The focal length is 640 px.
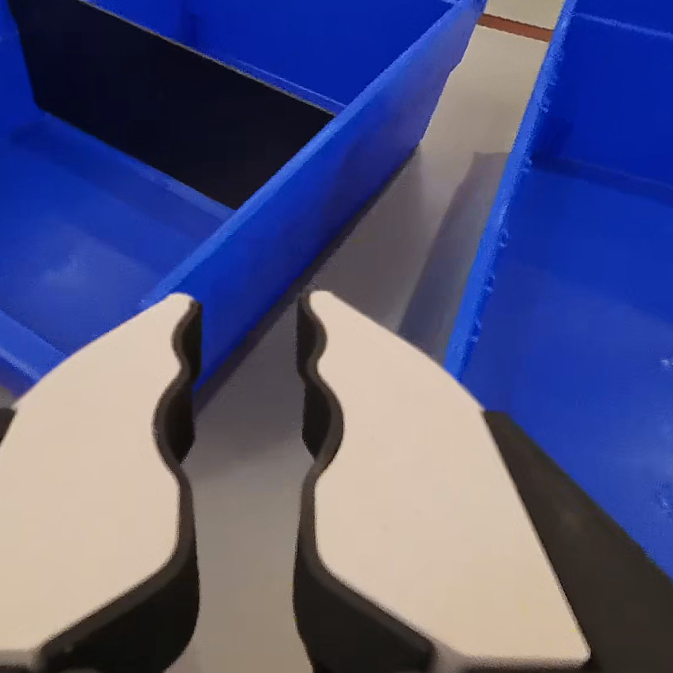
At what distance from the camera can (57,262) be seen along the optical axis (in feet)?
0.952

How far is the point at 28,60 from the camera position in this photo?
12.72 inches

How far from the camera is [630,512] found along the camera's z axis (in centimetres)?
26.6

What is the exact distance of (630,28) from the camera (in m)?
0.349

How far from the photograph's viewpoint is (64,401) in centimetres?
9.0
